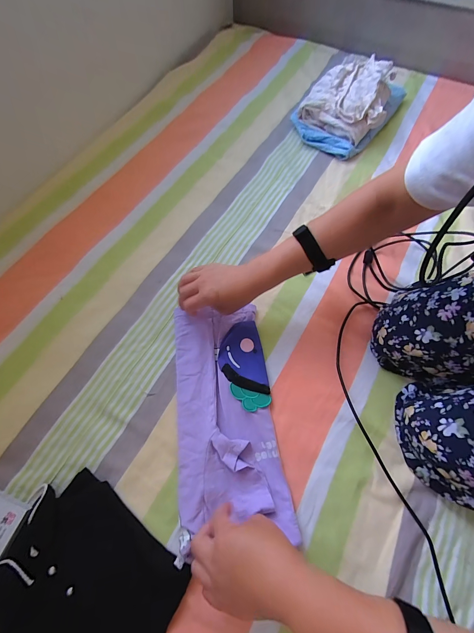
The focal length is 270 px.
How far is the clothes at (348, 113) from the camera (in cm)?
69.7
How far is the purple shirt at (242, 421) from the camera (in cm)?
44.1
